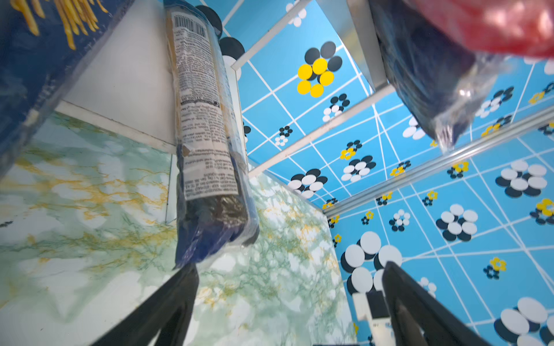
What's the camera's distance to the spot at pixel (203, 210)? Round it.
Answer: 13 cm
How far away does the shelf at (128, 75) sit from the point where this was shot? Round it.
Answer: 16 cm
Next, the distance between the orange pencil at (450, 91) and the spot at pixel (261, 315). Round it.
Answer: not visible
Would you say the spot at pixel (235, 335) or the spot at pixel (471, 51) is farther from the camera?
Answer: the spot at pixel (235, 335)
Find a printed bag and give the pixel.
Answer: (206, 143)
